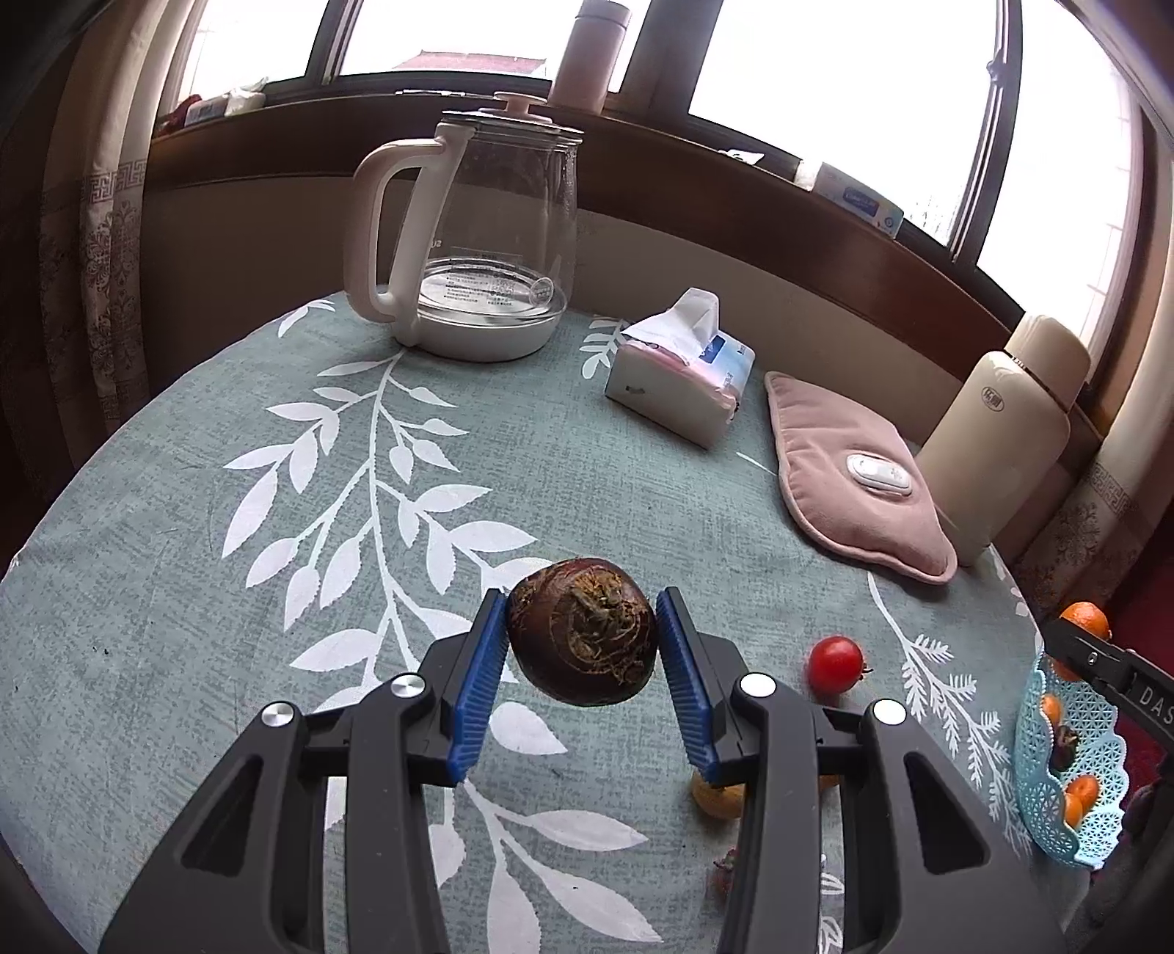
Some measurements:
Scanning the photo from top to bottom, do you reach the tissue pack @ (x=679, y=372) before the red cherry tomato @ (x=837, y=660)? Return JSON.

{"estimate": "yes"}

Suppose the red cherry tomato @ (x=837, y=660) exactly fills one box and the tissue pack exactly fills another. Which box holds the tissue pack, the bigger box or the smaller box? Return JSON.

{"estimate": "the bigger box"}

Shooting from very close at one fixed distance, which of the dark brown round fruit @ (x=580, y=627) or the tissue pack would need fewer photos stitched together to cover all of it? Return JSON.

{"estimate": "the dark brown round fruit"}

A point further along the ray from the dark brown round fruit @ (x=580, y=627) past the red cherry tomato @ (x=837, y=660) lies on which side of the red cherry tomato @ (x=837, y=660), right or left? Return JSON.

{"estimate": "right"}

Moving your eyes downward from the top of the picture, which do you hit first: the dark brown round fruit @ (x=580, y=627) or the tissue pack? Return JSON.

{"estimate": "the tissue pack"}

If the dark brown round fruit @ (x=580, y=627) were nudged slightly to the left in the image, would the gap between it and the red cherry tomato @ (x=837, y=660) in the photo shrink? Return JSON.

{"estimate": "no"}

